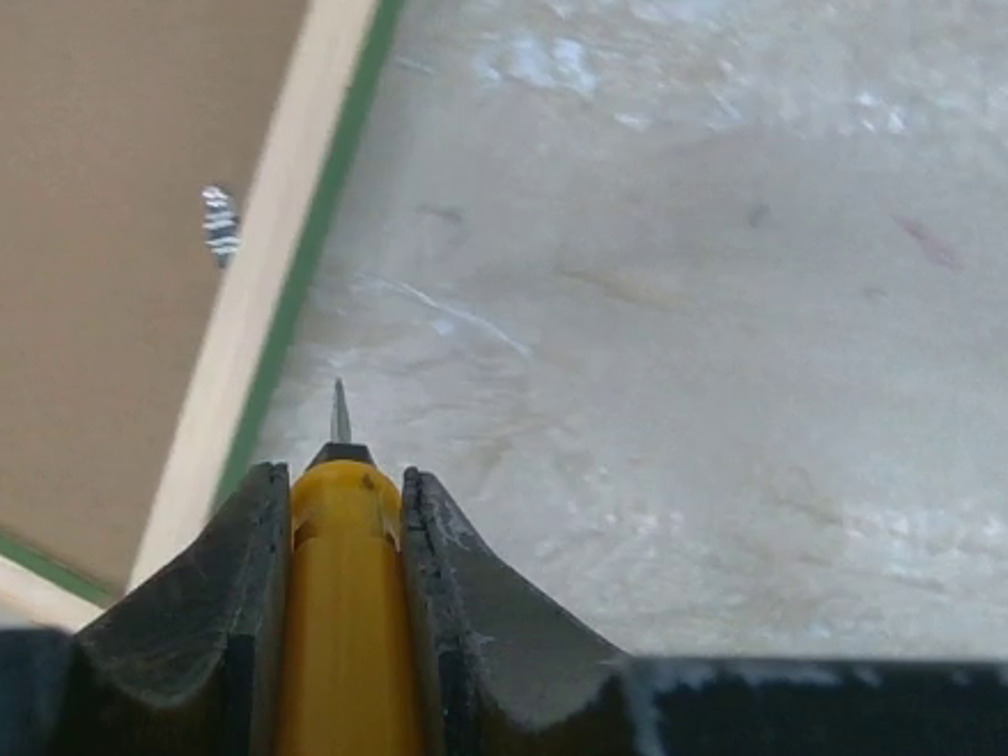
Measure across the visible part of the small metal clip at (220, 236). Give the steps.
True span ≈ 2.0 cm
Opposite edges: (220, 187), (220, 265)
Span in the image = 265 - 187 = 78 px
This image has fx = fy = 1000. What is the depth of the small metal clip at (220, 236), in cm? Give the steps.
Distance from the camera = focal length · true span / span in the image = 1000 · 2.0 / 78 = 25.6 cm
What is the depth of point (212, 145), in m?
0.252
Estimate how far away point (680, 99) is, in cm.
22.5
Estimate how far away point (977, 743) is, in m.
0.032
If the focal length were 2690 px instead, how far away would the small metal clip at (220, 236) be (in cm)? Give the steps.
Distance from the camera = focal length · true span / span in the image = 2690 · 2.0 / 78 = 69.0 cm
